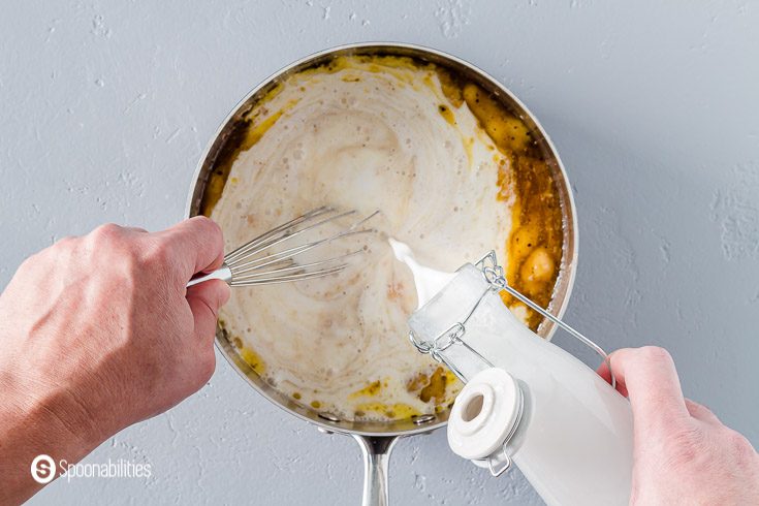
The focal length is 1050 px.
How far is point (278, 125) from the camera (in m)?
0.583
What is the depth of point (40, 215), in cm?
58.8
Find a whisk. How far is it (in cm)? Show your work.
Pixel: (284, 261)
Endpoints: (189, 286), (377, 212)
Size in the image = sqrt((377 - 189)**2 + (286 - 212)**2) = 202 px
Real size ~ 11.2 cm
Distance from the camera = focal length * real size / size in the image = 1050 * 11.2 / 202 = 58.2 cm
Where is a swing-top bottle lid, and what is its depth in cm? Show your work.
Pixel: (484, 414)
Endpoints: (463, 456), (506, 372)
Size in the image = sqrt((506 - 463)**2 + (456 - 372)**2) = 94 px
Real size ~ 3.7 cm
Distance from the camera = focal length * real size / size in the image = 1050 * 3.7 / 94 = 41.3 cm
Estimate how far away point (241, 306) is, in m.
0.584
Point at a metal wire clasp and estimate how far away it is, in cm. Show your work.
Pixel: (498, 286)
Endpoints: (411, 331), (607, 354)
Size in the image = sqrt((607 - 411)**2 + (354 - 331)**2) = 197 px
Real size ~ 9.0 cm
Distance from the camera = focal length * real size / size in the image = 1050 * 9.0 / 197 = 48.0 cm
